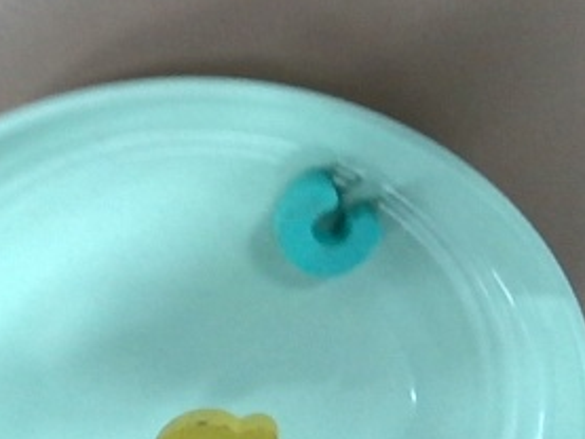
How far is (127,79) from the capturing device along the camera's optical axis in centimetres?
18.5

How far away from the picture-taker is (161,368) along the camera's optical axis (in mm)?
209

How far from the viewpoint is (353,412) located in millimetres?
220

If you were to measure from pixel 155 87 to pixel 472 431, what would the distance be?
0.407ft

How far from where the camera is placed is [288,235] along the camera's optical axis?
19.1cm

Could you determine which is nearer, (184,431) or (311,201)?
(184,431)

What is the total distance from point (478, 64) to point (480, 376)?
0.260ft

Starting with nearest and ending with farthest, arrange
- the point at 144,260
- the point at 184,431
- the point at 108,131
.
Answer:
the point at 184,431 → the point at 108,131 → the point at 144,260

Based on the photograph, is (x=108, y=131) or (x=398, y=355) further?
(x=398, y=355)

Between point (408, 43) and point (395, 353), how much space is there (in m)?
0.079

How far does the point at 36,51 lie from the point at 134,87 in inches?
1.28

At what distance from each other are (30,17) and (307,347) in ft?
0.342

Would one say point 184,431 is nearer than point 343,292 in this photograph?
Yes

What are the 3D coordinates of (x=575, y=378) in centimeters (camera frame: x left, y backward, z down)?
(-6.6, -19.7, 3.7)

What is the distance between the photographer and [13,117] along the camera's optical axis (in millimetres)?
159

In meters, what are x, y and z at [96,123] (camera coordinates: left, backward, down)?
(0.042, -0.173, -0.021)

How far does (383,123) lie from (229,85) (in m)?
0.033

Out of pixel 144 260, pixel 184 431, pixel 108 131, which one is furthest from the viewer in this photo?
pixel 144 260

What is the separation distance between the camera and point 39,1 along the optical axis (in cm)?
17.6

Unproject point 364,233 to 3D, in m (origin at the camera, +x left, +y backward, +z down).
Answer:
(-0.017, -0.192, 0.003)

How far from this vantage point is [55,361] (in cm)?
20.5

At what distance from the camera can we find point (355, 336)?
0.211 m

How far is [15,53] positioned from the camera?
0.587 ft
